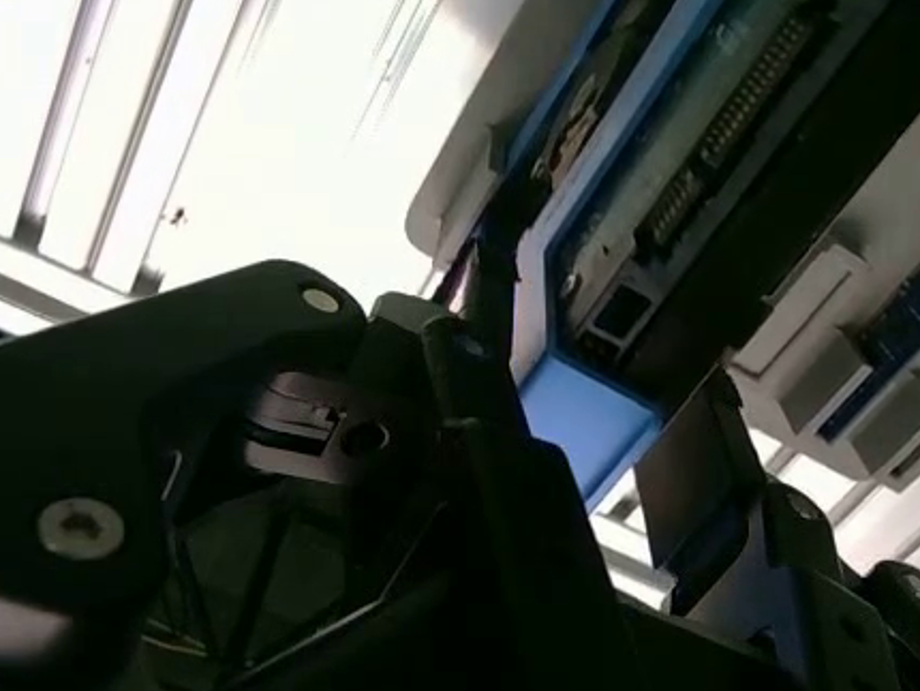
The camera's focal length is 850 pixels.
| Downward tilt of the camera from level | 60 degrees |
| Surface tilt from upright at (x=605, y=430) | 78 degrees |
